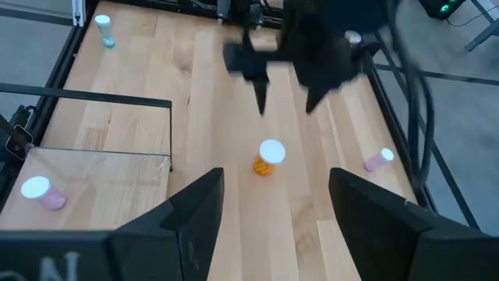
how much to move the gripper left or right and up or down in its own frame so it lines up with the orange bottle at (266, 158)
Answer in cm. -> Right 1.7 centimetres, down 12.4 centimetres.
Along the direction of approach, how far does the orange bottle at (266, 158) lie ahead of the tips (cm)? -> 28.9 centimetres.
